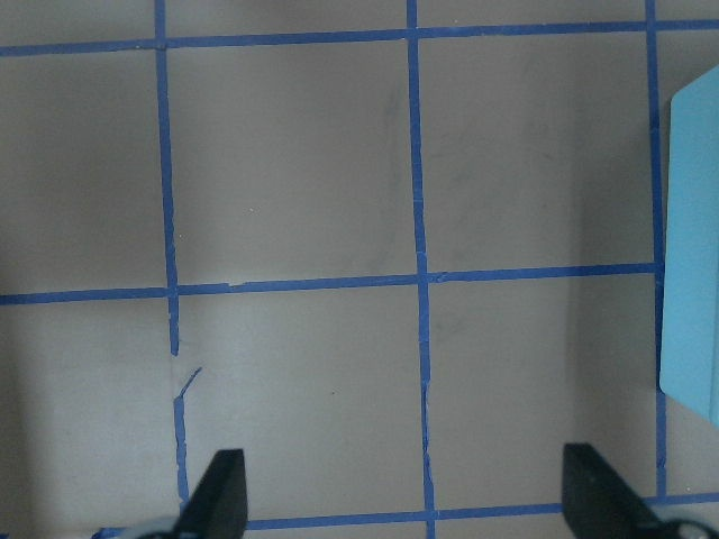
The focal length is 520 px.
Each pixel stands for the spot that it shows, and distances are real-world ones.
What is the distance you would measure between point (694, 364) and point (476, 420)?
0.671ft

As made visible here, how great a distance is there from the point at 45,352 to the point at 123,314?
0.280 ft

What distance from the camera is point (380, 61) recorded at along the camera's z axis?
20.02 inches

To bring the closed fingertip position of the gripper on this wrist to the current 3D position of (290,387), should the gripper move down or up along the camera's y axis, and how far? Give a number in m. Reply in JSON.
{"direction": "down", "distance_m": 0.060}

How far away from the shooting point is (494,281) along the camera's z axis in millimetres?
519

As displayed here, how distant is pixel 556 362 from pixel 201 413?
358 mm

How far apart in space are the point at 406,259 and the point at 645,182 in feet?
0.822

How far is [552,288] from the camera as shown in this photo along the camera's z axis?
521 millimetres

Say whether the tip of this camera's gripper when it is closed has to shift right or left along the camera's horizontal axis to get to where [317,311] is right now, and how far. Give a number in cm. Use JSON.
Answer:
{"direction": "left", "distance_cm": 5.6}

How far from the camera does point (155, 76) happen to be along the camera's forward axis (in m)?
0.505

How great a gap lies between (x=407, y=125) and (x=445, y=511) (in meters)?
0.389

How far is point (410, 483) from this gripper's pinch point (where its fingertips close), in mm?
400

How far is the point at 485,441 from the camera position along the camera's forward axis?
1.725 feet

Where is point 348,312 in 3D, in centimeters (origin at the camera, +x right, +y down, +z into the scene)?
(-1.3, 4.3, 51.8)

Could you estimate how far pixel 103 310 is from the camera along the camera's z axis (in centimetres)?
51.3

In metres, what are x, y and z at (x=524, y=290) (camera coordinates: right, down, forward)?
(0.161, 0.021, 0.520)

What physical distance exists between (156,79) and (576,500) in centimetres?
51.1

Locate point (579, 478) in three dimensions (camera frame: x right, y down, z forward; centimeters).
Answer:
(5.6, 5.4, 13.4)

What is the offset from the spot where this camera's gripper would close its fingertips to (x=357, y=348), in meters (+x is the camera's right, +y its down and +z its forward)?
(-0.016, 0.021, 0.359)

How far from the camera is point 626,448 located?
0.529m

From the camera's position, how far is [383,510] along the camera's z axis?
0.527 meters

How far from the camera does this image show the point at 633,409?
52.8 centimetres
